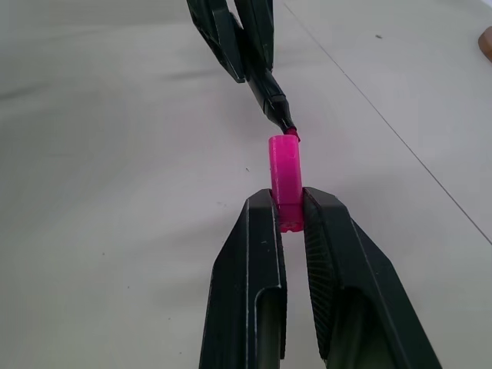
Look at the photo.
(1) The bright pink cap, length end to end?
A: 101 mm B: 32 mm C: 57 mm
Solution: B
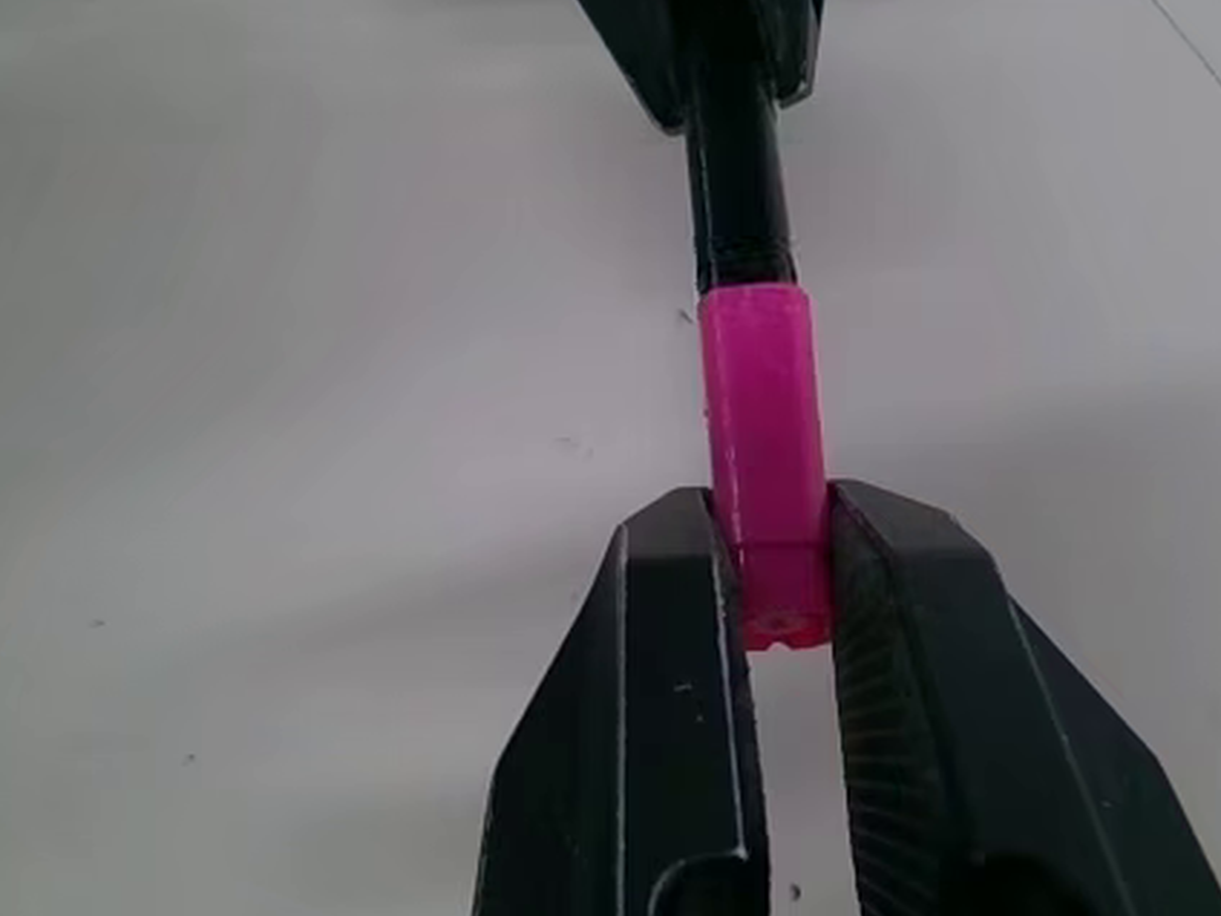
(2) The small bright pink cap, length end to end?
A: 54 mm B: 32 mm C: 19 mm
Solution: B
